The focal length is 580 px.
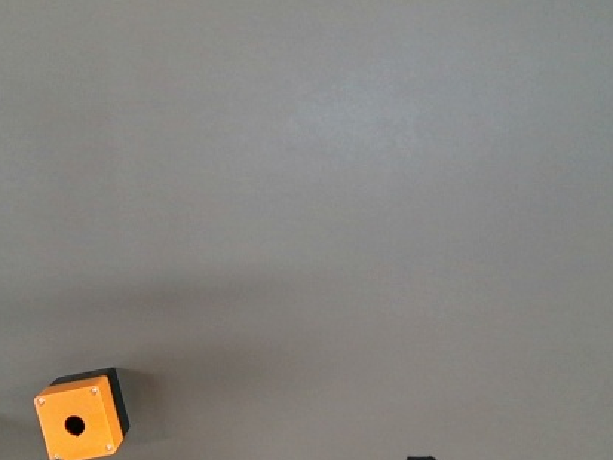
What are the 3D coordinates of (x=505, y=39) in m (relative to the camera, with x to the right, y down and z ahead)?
(0.210, -0.201, 0.628)

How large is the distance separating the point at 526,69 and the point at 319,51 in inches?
8.69

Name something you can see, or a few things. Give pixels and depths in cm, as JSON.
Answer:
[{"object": "orange cube", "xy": [80, 417], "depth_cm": 58.1}]

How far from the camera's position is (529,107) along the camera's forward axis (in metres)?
0.64

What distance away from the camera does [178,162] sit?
2.051 ft

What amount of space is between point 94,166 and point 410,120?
0.35 meters

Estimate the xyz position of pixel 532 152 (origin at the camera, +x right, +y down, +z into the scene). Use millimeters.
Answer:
(244, -84, 640)

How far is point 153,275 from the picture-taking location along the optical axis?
635 millimetres

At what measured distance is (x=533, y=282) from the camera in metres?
0.65

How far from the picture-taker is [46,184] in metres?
0.62

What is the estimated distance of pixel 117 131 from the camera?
61.9 cm

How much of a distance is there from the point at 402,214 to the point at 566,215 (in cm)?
18.1

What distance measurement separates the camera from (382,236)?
64.2 cm

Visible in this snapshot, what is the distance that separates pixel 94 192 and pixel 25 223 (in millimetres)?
86

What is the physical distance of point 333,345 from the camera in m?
0.65
